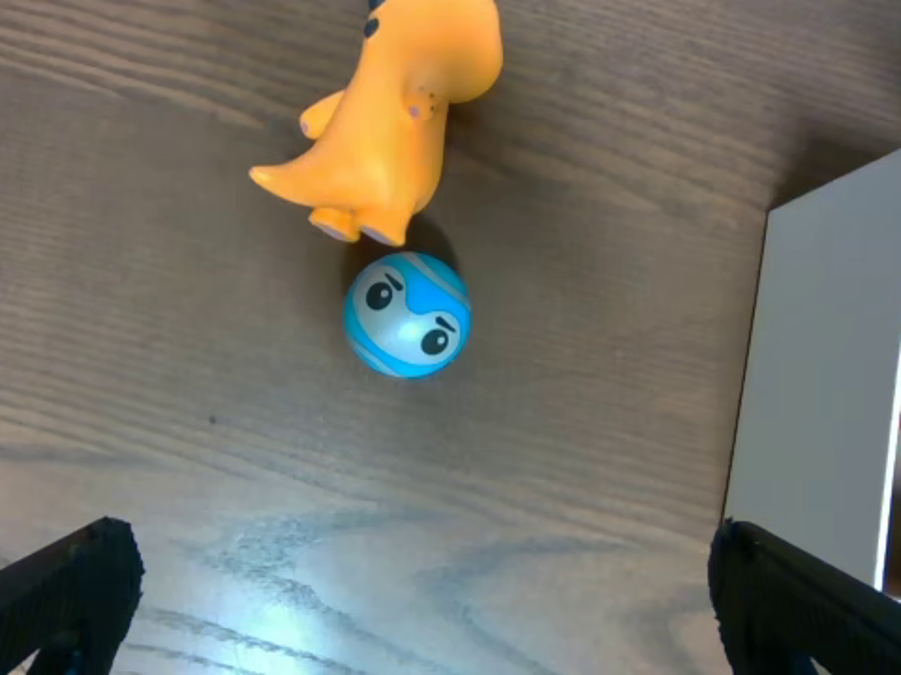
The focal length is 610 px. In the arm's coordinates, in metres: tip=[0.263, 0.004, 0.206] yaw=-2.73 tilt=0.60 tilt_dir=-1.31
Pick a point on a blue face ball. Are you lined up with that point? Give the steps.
Blue face ball: at (406, 299)
Where the gripper would land if lowered vertically: (370, 463)
Gap right in the image ~ 0.012 m
Gap up in the image ~ 0.072 m
Image right, in the arm's axes = (cos(yaw), sin(yaw)) = (cos(-2.73), sin(-2.73)) = (-0.916, -0.400)
Image up, in the arm's axes = (-sin(yaw), cos(yaw)) = (0.400, -0.916)
Move = gap right * image right + gap up * image up = 0.012 * (-0.916, -0.400) + 0.072 * (0.400, -0.916) = (0.018, -0.071) m
New position = tip + move = (0.263, 0.004) + (0.018, -0.071) = (0.281, -0.067) m
Distance to move = sqrt(0.018**2 + (-0.071)**2) = 0.073 m
Lined up (within 0.02 m)? 0.073 >= 0.02, so no
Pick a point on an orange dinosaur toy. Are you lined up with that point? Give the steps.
Orange dinosaur toy: at (365, 177)
Where the gripper would land if lowered vertically: (370, 463)
Gap right in the image ~ -0.007 m
Gap up in the image ~ 0.126 m
Image right, in the arm's axes = (cos(yaw), sin(yaw)) = (cos(-2.73), sin(-2.73)) = (-0.916, -0.400)
Image up, in the arm's axes = (-sin(yaw), cos(yaw)) = (0.400, -0.916)
Move = gap right * image right + gap up * image up = -0.007 * (-0.916, -0.400) + 0.126 * (0.400, -0.916) = (0.057, -0.113) m
New position = tip + move = (0.263, 0.004) + (0.057, -0.113) = (0.320, -0.109) m
Distance to move = sqrt(0.057**2 + (-0.113)**2) = 0.127 m
Lined up (within 0.02 m)? 0.127 >= 0.02, so no
